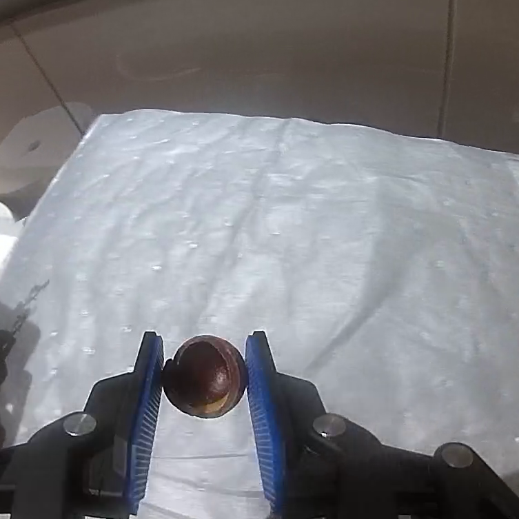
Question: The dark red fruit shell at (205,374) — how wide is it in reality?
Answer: 2.3 centimeters

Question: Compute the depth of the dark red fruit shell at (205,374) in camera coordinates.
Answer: 11.7 centimeters

